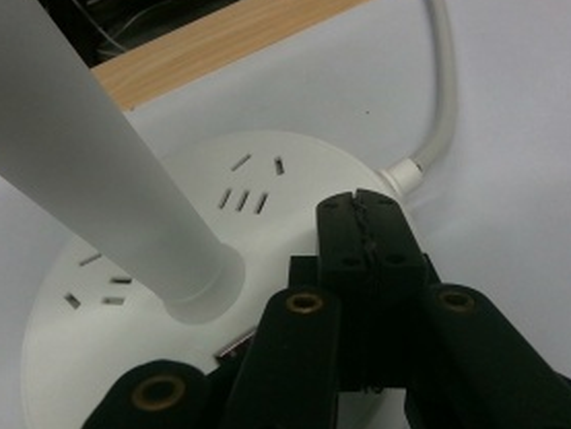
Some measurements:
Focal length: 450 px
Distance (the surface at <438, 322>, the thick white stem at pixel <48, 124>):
2.6 inches
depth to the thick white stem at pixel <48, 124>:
2.7 inches
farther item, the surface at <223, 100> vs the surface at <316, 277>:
the surface at <223, 100>
